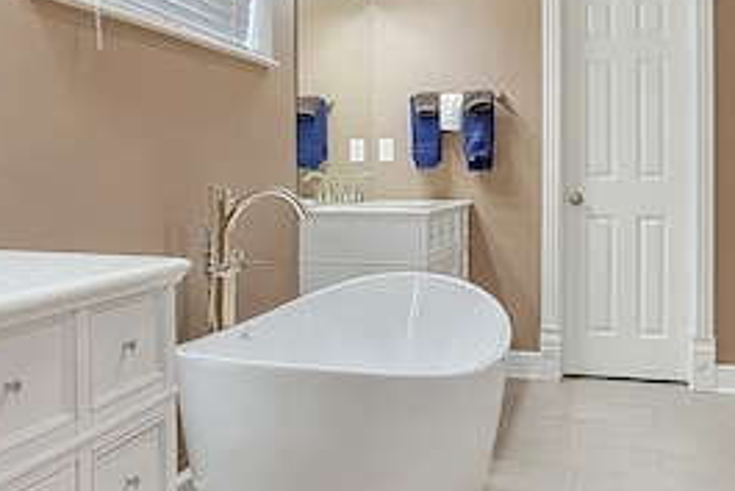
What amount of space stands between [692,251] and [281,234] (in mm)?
2115

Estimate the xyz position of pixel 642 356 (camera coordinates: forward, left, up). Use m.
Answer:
(4.13, -1.35, -0.54)

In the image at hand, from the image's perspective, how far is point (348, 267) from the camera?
3.41 metres

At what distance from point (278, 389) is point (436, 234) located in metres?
1.98

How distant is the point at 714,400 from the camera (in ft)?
12.6

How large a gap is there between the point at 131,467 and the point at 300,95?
2.45m

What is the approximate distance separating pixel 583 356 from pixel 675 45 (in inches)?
63.7

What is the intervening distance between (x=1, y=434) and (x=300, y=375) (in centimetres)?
75

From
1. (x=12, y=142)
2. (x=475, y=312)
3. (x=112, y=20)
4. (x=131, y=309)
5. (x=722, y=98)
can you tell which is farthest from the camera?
(x=722, y=98)

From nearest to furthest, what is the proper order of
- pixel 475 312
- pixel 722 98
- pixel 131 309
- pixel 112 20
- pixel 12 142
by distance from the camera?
pixel 131 309 < pixel 12 142 < pixel 112 20 < pixel 475 312 < pixel 722 98

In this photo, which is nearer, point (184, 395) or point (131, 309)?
point (131, 309)

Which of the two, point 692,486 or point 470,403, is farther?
point 692,486

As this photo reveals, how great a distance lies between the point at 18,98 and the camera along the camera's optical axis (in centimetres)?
164

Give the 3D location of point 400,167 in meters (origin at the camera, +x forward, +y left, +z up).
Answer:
(4.26, -0.17, 0.43)

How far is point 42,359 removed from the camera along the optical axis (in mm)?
1032

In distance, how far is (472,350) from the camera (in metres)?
2.65

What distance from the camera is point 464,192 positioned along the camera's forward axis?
13.8ft

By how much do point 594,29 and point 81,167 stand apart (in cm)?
299

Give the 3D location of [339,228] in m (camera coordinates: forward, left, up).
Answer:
(3.43, 0.13, 0.08)

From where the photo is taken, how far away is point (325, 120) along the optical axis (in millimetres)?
3696

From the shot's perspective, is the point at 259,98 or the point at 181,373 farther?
the point at 259,98

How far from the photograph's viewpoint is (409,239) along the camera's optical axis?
3.31m

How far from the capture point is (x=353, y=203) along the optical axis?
3.87 m
